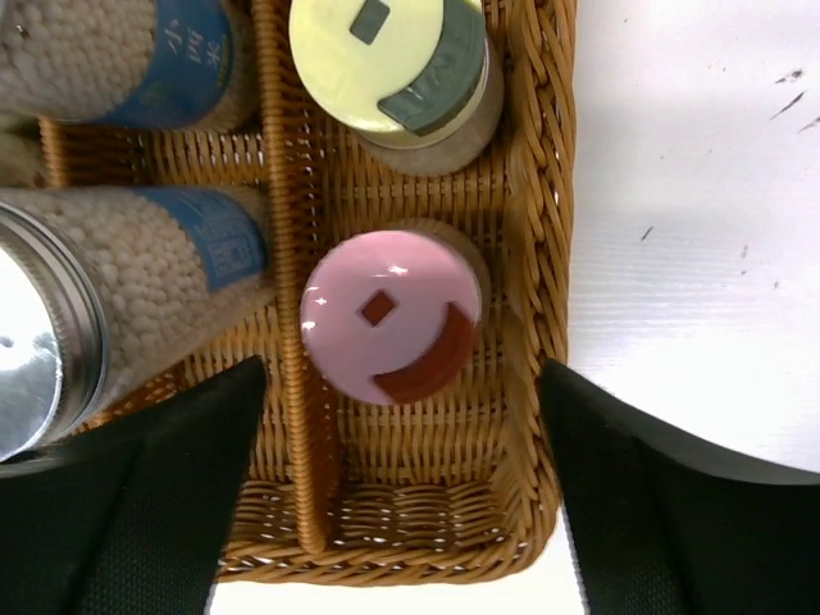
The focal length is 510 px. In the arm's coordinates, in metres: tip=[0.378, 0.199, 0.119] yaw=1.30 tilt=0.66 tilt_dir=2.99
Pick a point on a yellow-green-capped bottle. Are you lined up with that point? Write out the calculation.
Yellow-green-capped bottle: at (387, 58)
Where the gripper would land if it went straight down: (401, 368)
Error right in the image ≈ -0.001 m
Error up in the image ≈ 0.083 m
Image right, in the arm's axes = (cos(yaw), sin(yaw)) = (cos(1.30), sin(1.30)) = (0.267, 0.964)
Image up, in the arm's axes = (-sin(yaw), cos(yaw)) = (-0.964, 0.267)
Move = error right × image right + error up × image up = -0.001 × (0.267, 0.964) + 0.083 × (-0.964, 0.267) = (-0.080, 0.021) m
New position = tip + move = (0.378, 0.199) + (-0.080, 0.021) = (0.298, 0.220) m
Length of the move = √((-0.080)² + 0.021²) = 0.083 m
Lined up (within 0.02 m)? 0.083 ≥ 0.02, so no
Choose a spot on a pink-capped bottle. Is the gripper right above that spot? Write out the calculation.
Pink-capped bottle: at (392, 315)
Where the gripper would land if it went straight down: (401, 368)
Error right in the image ≈ -0.002 m
Error up in the image ≈ 0.018 m
Image right, in the arm's axes = (cos(yaw), sin(yaw)) = (cos(1.30), sin(1.30)) = (0.267, 0.964)
Image up, in the arm's axes = (-sin(yaw), cos(yaw)) = (-0.964, 0.267)
Move = error right × image right + error up × image up = -0.002 × (0.267, 0.964) + 0.018 × (-0.964, 0.267) = (-0.018, 0.003) m
New position = tip + move = (0.378, 0.199) + (-0.018, 0.003) = (0.360, 0.202) m
Length of the move = √((-0.018)² + 0.003²) = 0.018 m
Lined up (within 0.02 m)? 0.018 < 0.02, so yes
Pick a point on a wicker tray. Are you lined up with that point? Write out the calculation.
Wicker tray: at (538, 256)
Where the gripper would land if it went straight down: (401, 368)
Error right in the image ≈ 0.044 m
Error up in the image ≈ 0.029 m
Image right, in the arm's axes = (cos(yaw), sin(yaw)) = (cos(1.30), sin(1.30)) = (0.267, 0.964)
Image up, in the arm's axes = (-sin(yaw), cos(yaw)) = (-0.964, 0.267)
Move = error right × image right + error up × image up = 0.044 × (0.267, 0.964) + 0.029 × (-0.964, 0.267) = (-0.016, 0.050) m
New position = tip + move = (0.378, 0.199) + (-0.016, 0.050) = (0.362, 0.249) m
Length of the move = √((-0.016)² + 0.050²) = 0.052 m
Lined up (within 0.02 m)? 0.052 ≥ 0.02, so no
